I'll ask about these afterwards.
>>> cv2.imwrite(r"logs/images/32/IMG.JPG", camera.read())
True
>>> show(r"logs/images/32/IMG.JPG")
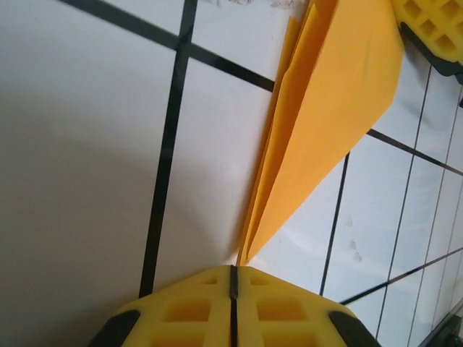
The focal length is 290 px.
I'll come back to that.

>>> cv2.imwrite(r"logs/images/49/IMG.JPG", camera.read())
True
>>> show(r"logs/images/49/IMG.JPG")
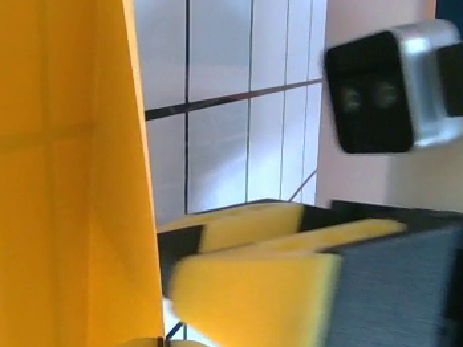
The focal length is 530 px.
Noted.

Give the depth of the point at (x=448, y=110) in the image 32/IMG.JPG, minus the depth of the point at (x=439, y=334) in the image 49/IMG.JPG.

110 mm

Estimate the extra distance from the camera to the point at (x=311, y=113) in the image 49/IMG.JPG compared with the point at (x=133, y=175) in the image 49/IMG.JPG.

409 mm

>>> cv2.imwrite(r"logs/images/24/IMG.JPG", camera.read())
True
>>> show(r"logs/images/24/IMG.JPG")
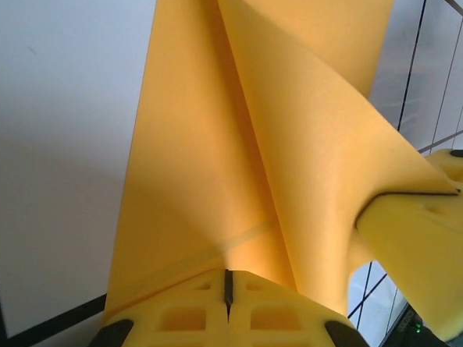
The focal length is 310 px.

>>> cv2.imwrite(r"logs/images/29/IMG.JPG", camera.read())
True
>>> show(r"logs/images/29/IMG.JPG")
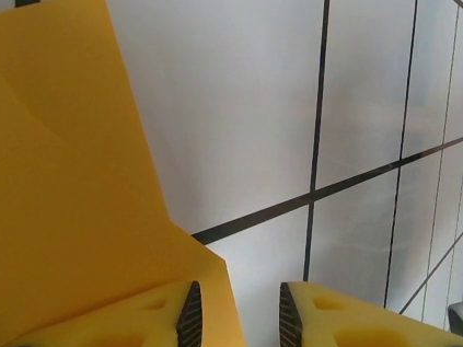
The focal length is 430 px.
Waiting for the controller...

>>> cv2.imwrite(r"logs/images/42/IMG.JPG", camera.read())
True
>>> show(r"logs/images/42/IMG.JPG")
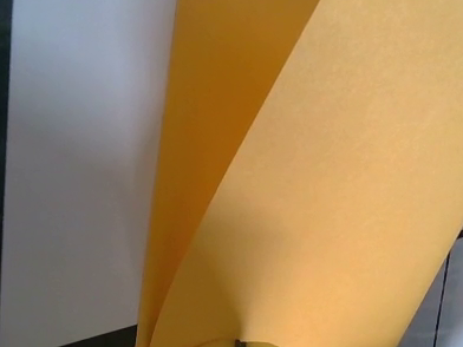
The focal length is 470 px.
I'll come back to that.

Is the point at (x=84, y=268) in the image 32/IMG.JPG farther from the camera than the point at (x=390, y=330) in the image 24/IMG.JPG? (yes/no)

no

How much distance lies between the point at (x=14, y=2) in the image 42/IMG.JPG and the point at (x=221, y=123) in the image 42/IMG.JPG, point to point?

40 mm

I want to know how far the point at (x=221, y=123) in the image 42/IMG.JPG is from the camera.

86 mm

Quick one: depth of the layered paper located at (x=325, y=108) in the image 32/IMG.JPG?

122 mm

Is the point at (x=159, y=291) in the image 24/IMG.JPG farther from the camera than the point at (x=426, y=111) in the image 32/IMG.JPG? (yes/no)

no

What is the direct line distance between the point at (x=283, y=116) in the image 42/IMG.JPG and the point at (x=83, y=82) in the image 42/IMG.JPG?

34 mm

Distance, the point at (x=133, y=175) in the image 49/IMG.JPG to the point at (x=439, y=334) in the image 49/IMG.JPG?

90 mm

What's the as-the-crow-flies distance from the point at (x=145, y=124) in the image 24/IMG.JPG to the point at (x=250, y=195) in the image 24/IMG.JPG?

42 mm

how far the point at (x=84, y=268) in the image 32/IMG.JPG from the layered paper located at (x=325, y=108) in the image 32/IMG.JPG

106 mm

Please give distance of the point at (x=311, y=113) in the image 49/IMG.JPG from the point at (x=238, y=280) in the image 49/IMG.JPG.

438 mm

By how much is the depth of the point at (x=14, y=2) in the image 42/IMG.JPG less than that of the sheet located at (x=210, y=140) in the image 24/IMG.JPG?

21 mm

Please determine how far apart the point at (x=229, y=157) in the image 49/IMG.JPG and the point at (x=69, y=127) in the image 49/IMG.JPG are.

158 mm

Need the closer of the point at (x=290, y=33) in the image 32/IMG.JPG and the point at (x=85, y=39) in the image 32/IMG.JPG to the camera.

the point at (x=85, y=39) in the image 32/IMG.JPG

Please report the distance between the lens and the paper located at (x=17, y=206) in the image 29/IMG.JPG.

64 mm

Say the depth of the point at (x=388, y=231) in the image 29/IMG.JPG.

232 mm

